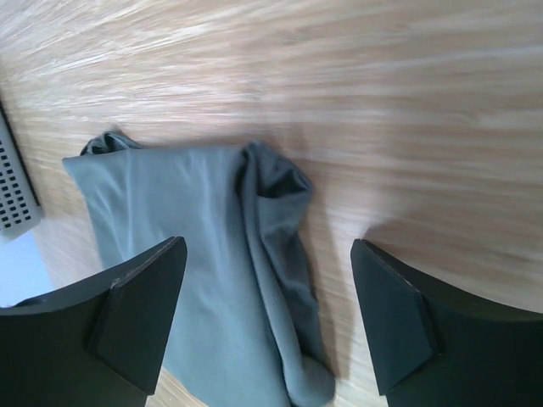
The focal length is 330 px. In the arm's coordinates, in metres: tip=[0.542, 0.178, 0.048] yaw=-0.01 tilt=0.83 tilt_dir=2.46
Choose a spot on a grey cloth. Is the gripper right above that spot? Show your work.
Grey cloth: pixel (243, 348)
Spot straight below the gripper: (287, 231)
Offset right in the image ≈ -0.019 m
Offset up in the image ≈ -0.077 m
Image right, in the arm's axes = (cos(yaw), sin(yaw)) = (cos(-0.01), sin(-0.01)) = (1.000, -0.010)
Image up, in the arm's axes = (-sin(yaw), cos(yaw)) = (0.010, 1.000)
Move = offset right * image right + offset up * image up = -0.019 * (1.000, -0.010) + (-0.077) * (0.010, 1.000) = (-0.020, -0.077) m
Target = tip + move = (0.542, 0.178) + (-0.020, -0.077) = (0.522, 0.101) m
Length of the move = sqrt((-0.020)^2 + (-0.077)^2) = 0.080 m
Lined up (within 0.02 m)? 0.080 >= 0.02, so no
